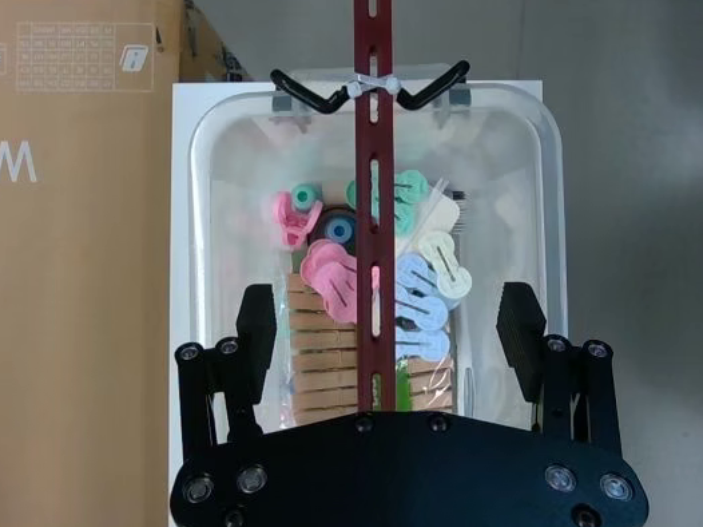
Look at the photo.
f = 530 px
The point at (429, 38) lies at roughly 0.94 m from the camera.
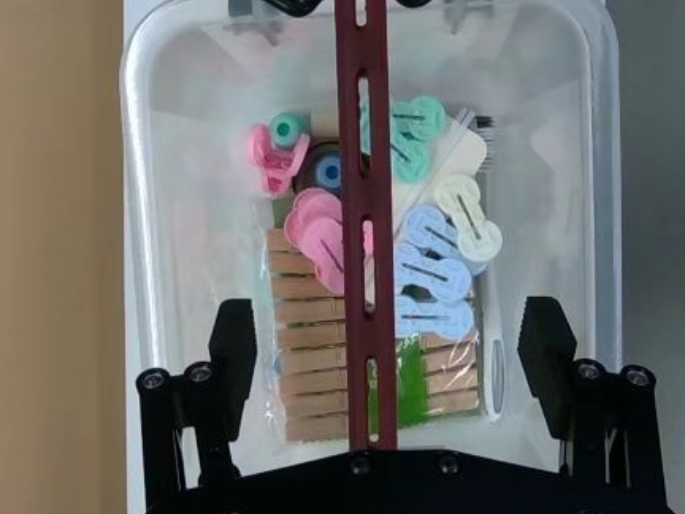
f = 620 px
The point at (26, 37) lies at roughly 0.44 m from the camera.
